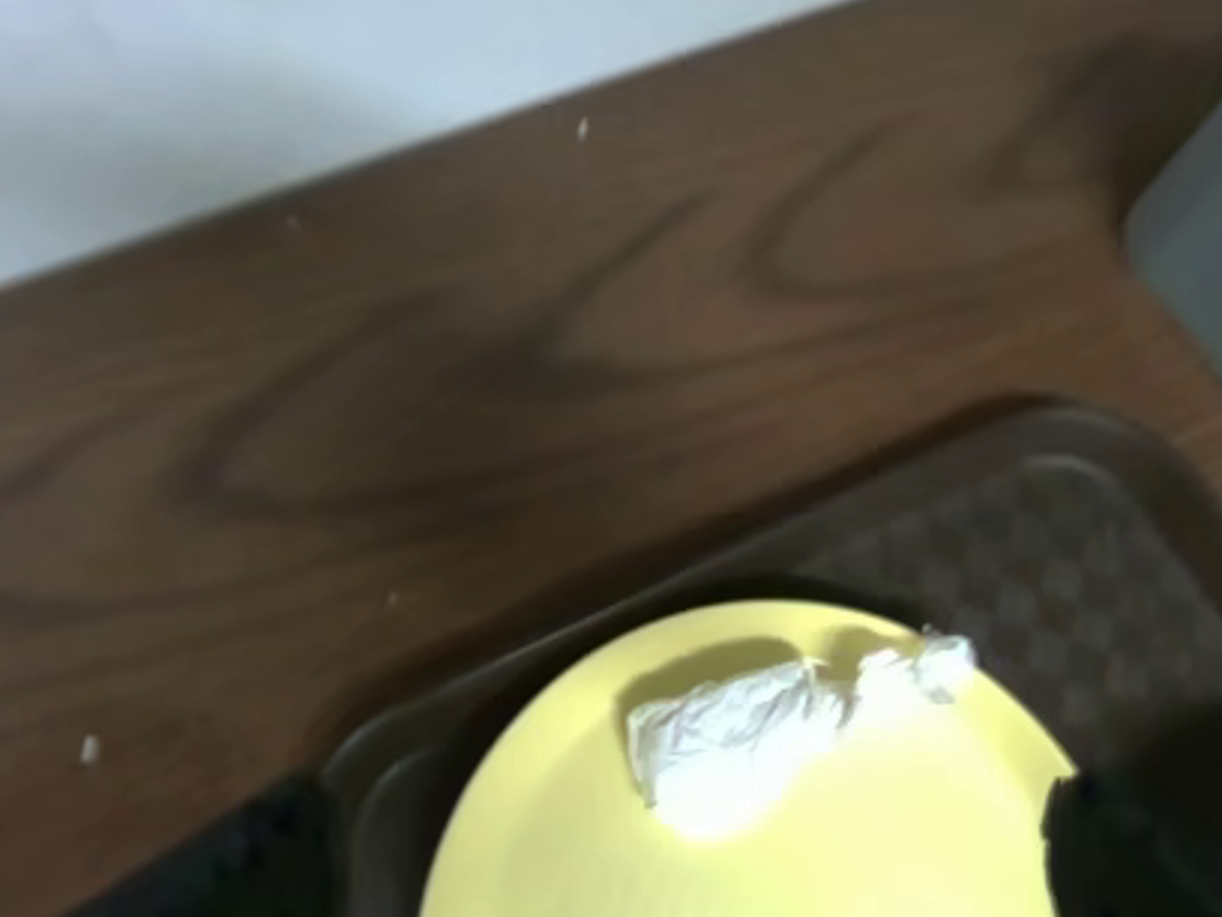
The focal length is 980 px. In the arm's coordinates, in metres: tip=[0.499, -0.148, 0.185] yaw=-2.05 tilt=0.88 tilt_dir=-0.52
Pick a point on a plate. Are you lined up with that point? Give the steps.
Plate: pixel (747, 912)
Going straight down, the gripper lands at: (648, 883)
Error right in the picture ≈ 0.027 m
Error up in the picture ≈ -0.008 m
Picture right, in the arm's axes = (cos(yaw), sin(yaw)) = (cos(-2.05), sin(-2.05)) = (-0.461, -0.887)
Picture up, in the arm's axes = (-sin(yaw), cos(yaw)) = (0.887, -0.461)
Move = error right × picture right + error up × picture up = 0.027 × (-0.461, -0.887) + (-0.008) × (0.887, -0.461) = (-0.020, -0.020) m
New position = tip + move = (0.499, -0.148) + (-0.020, -0.020) = (0.479, -0.168) m
Length of the move = √((-0.020)² + (-0.020)²) = 0.028 m
Lined up (within 0.02 m)? 0.028 ≥ 0.02, so no
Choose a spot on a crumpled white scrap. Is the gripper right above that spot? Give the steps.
Crumpled white scrap: pixel (762, 723)
Going straight down, the gripper lands at: (648, 883)
Error right in the picture ≈ 0.029 m
Error up in the picture ≈ 0.040 m
Picture right, in the arm's axes = (cos(yaw), sin(yaw)) = (cos(-2.05), sin(-2.05)) = (-0.461, -0.887)
Picture up, in the arm's axes = (-sin(yaw), cos(yaw)) = (0.887, -0.461)
Move = error right × picture right + error up × picture up = 0.029 × (-0.461, -0.887) + 0.040 × (0.887, -0.461) = (0.022, -0.044) m
New position = tip + move = (0.499, -0.148) + (0.022, -0.044) = (0.521, -0.192) m
Length of the move = √(0.022² + (-0.044)²) = 0.049 m
Lined up (within 0.02 m)? 0.049 ≥ 0.02, so no
